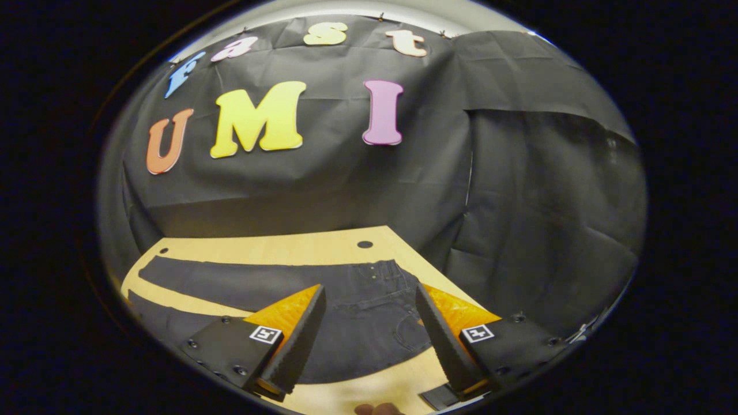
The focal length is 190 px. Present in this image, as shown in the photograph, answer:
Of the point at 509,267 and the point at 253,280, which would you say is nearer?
the point at 253,280

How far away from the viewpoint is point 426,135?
2.272 ft

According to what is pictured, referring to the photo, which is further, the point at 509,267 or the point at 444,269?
the point at 444,269

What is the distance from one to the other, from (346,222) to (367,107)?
0.522 metres

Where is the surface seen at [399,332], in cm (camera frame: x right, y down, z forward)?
(4.9, 22.7, 24.6)

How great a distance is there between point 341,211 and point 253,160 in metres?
0.400

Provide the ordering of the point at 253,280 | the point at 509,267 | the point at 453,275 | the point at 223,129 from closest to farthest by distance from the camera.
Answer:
1. the point at 253,280
2. the point at 223,129
3. the point at 509,267
4. the point at 453,275

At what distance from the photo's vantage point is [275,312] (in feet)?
0.292

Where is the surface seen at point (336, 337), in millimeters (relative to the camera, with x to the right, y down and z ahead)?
(-56, 234, 236)

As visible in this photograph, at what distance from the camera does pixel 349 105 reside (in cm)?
56.6

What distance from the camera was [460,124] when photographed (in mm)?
703

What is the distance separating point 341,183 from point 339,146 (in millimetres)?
154

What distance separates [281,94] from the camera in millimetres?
476

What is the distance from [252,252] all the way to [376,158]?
0.590m

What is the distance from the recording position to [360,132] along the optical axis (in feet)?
2.004

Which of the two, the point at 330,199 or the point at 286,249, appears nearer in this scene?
the point at 286,249

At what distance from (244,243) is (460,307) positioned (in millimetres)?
730

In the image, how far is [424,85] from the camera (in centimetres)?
59.5

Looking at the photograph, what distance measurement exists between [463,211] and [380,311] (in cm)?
75.1

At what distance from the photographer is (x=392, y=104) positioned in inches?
23.51

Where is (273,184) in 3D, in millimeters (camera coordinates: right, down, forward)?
(-339, -112, 582)

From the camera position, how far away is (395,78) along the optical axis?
562 millimetres

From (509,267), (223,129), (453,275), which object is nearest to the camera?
(223,129)
